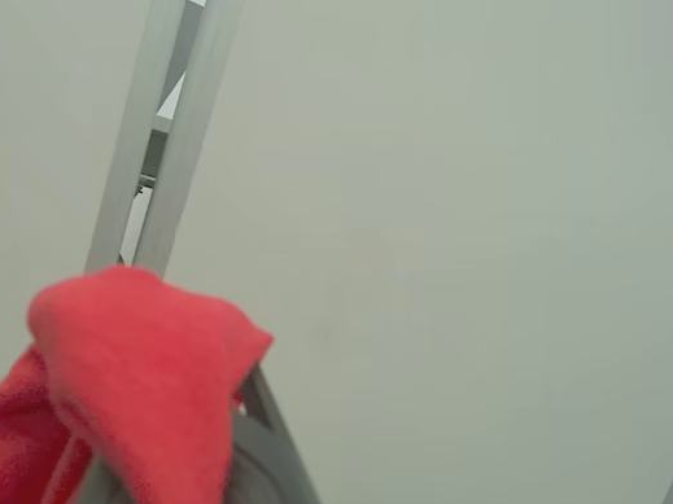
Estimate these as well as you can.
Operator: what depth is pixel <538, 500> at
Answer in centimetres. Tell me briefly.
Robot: 103.6 cm.
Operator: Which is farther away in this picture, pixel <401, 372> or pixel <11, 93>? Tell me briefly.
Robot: Pixel <401, 372>.
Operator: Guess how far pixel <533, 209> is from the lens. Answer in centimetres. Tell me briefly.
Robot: 89.5 cm.
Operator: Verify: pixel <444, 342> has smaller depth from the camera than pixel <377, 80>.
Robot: No
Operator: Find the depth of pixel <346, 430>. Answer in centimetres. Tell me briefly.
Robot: Close to 84.3 cm.
